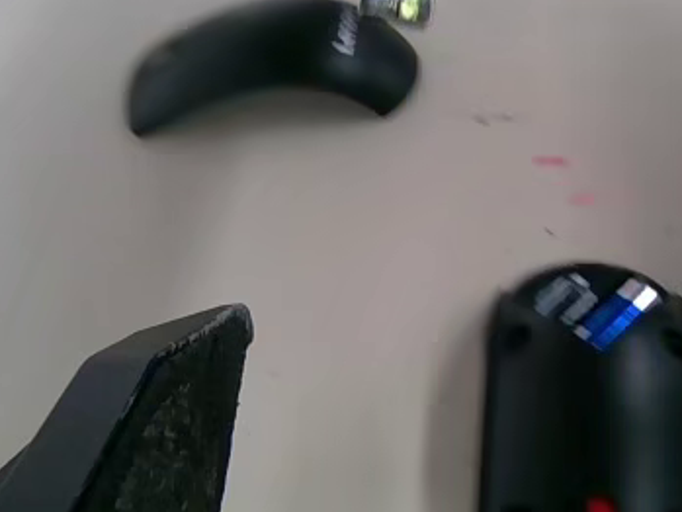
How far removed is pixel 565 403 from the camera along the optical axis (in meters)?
0.182

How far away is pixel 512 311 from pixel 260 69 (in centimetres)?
13.7

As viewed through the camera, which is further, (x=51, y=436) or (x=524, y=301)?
(x=524, y=301)

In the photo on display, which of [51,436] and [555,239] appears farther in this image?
[555,239]

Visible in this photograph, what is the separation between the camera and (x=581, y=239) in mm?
243

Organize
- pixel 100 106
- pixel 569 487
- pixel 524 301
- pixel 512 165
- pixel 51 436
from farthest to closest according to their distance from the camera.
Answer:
pixel 100 106
pixel 512 165
pixel 524 301
pixel 569 487
pixel 51 436

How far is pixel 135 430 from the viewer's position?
69 millimetres

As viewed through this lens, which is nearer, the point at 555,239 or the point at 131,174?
the point at 555,239

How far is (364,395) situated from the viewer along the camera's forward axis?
0.224 m

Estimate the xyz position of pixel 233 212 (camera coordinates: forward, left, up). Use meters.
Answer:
(0.278, 0.037, 0.015)

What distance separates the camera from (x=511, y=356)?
198 mm

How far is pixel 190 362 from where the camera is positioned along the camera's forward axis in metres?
0.083

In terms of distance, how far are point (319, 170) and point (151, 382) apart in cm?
21.4

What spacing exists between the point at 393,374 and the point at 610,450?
2.81 inches

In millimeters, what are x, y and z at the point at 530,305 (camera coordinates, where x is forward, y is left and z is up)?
(207, -52, -14)

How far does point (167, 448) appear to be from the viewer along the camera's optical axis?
7.5cm

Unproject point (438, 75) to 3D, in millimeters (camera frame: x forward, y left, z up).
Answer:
(302, -39, 72)

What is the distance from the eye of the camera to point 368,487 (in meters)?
0.207

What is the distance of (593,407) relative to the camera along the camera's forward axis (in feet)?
0.592

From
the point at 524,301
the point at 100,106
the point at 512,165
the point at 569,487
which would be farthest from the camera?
the point at 100,106

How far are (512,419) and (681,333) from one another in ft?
0.171

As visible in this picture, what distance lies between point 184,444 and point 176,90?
237mm

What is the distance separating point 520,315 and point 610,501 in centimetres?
5.6
